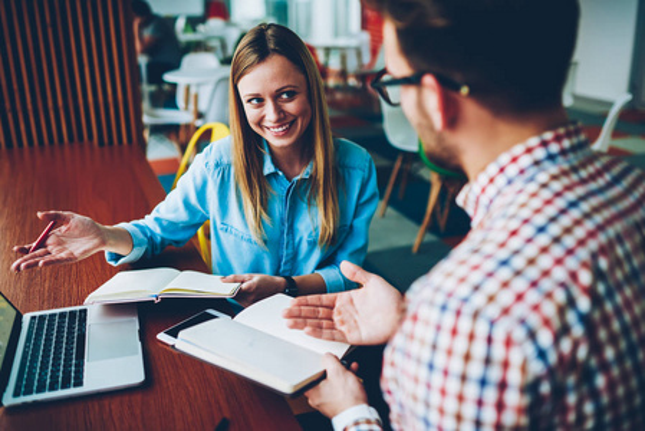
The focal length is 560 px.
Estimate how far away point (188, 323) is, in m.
1.14
